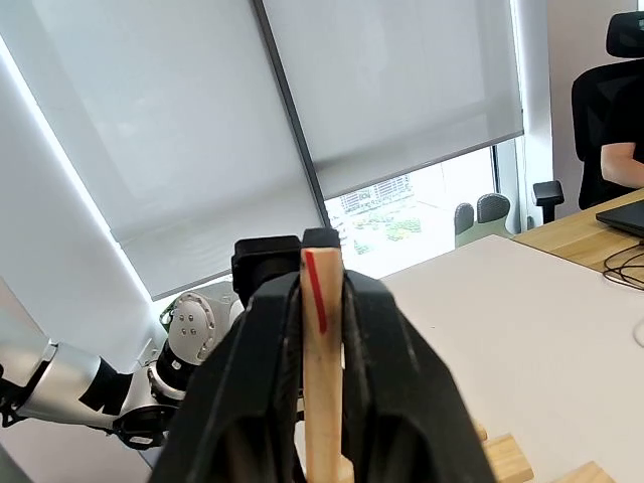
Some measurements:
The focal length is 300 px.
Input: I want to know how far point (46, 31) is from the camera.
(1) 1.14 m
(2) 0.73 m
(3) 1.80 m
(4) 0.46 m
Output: 1
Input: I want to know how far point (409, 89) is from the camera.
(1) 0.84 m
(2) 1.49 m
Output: 2
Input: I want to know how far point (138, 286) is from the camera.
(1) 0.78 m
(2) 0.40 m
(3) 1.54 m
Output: 3
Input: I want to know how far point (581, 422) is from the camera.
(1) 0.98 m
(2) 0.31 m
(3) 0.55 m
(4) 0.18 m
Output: 2
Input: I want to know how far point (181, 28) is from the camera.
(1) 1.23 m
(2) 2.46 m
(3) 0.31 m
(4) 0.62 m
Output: 1
